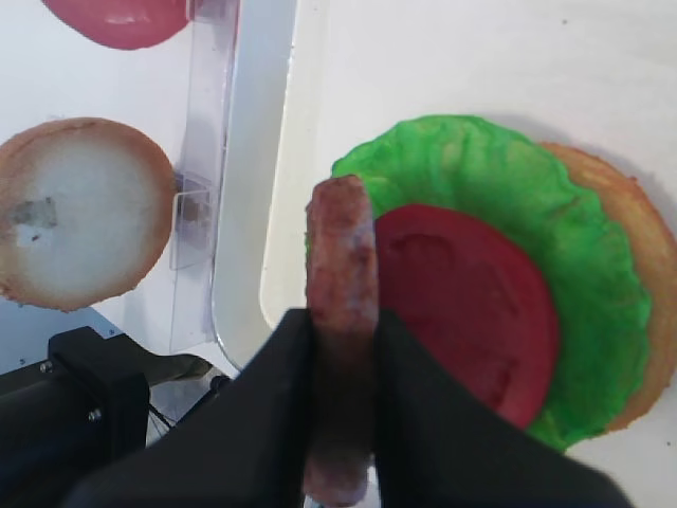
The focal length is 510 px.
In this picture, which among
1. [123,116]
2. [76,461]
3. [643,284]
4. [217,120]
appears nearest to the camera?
[643,284]

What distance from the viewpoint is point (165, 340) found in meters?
0.331

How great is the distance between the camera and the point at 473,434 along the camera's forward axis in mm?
69

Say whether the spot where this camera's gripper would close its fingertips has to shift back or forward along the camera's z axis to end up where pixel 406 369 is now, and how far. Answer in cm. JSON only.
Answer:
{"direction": "back", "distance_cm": 3.4}

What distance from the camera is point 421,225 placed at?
168mm

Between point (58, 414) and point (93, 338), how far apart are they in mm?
65

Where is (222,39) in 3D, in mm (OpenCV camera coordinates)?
(-57, -95, 250)

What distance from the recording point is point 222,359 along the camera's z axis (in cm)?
29.3

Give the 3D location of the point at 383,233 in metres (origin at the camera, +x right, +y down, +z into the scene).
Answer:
(0.014, -0.001, 0.178)

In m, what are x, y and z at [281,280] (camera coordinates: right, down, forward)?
(-0.029, 0.021, 0.254)

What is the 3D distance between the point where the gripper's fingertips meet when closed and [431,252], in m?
0.056

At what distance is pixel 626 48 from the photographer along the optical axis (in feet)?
0.495

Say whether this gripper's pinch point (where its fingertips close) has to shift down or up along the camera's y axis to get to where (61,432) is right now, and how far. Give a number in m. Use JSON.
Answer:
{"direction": "down", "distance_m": 0.105}

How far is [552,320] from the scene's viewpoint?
147 millimetres

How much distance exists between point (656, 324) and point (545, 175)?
50 mm

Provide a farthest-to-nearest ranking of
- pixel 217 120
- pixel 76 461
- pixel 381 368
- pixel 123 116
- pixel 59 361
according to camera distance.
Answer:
1. pixel 59 361
2. pixel 76 461
3. pixel 123 116
4. pixel 217 120
5. pixel 381 368

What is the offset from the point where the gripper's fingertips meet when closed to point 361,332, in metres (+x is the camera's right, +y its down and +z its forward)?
(0.004, -0.006, -0.017)

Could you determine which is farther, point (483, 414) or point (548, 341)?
point (548, 341)

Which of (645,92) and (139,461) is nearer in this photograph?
(139,461)

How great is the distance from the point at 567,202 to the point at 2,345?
35.29 inches

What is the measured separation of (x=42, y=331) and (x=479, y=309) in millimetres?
872

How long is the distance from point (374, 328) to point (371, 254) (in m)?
0.016

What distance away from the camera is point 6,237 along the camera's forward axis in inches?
8.51

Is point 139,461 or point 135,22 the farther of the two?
point 135,22

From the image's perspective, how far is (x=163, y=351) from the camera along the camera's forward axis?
334mm

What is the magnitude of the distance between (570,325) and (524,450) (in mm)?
97

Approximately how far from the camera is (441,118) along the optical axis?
0.549 feet
